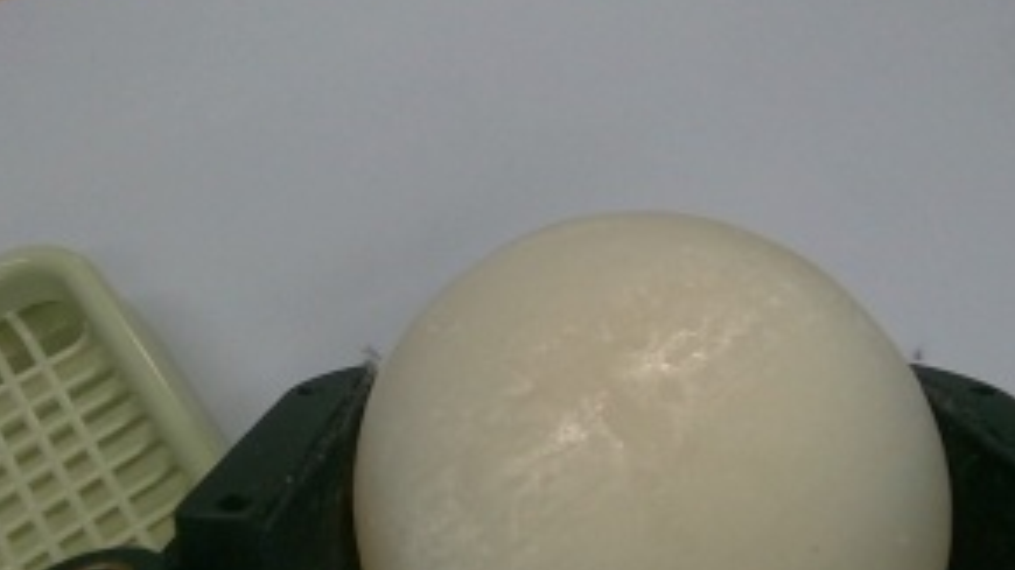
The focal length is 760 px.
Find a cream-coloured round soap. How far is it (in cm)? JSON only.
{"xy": [652, 484], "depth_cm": 7.1}
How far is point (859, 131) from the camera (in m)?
0.274
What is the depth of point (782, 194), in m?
0.257
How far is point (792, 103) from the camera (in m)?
0.281
